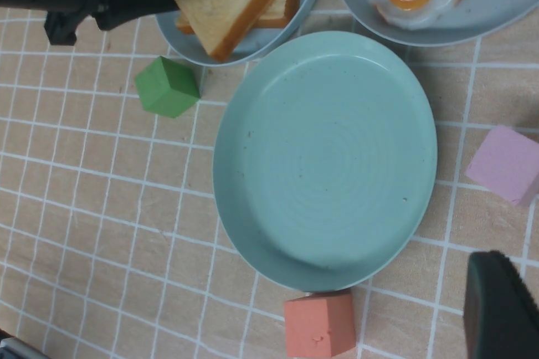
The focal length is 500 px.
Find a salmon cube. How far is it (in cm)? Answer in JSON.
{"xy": [321, 325], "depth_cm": 32.3}
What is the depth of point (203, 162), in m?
0.434
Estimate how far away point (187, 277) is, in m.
0.426
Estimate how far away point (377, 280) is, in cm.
34.5
